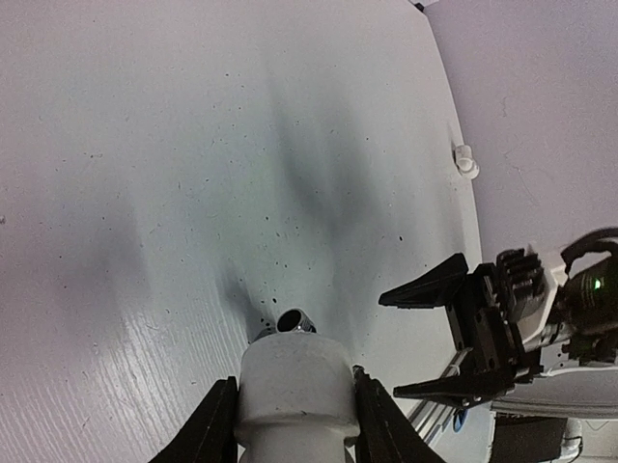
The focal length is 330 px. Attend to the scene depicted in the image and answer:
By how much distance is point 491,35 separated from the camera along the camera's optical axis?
57.6cm

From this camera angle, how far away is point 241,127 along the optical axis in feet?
0.77

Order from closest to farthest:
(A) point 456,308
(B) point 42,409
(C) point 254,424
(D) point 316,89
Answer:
(C) point 254,424 → (B) point 42,409 → (A) point 456,308 → (D) point 316,89

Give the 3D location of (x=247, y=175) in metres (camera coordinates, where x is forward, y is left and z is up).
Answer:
(0.235, 0.039, 0.037)

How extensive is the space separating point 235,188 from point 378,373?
9.94 inches

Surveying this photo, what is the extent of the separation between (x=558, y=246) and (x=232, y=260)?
0.70m

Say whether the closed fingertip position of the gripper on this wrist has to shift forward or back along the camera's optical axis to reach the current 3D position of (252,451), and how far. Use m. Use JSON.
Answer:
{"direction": "back", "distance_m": 0.022}

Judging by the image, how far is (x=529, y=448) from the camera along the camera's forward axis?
3.258 ft

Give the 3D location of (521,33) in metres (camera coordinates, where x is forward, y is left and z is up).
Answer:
(0.526, -0.488, 0.426)

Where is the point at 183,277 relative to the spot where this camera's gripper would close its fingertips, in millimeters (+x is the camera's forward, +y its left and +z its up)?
(98, 72, 20)

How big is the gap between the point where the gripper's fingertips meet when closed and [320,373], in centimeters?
1.4

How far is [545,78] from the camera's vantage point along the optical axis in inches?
20.47

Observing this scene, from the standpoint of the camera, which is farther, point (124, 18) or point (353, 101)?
point (353, 101)

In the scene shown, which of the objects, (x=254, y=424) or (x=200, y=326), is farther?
(x=200, y=326)

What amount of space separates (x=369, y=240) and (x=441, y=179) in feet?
0.85

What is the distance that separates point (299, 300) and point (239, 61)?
0.20 meters

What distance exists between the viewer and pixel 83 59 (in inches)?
5.95

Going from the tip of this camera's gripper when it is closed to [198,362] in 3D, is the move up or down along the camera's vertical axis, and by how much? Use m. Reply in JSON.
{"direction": "down", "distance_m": 0.035}

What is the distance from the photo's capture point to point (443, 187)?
0.52m

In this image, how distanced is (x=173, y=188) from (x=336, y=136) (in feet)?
0.59

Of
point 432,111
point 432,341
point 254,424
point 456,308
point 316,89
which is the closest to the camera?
point 254,424

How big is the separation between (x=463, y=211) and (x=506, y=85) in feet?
1.03

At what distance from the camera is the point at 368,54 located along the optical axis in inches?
15.26

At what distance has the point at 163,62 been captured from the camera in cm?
19.1

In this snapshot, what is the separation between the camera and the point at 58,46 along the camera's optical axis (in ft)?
0.46

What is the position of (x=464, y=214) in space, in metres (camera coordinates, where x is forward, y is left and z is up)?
(0.593, -0.322, 0.022)
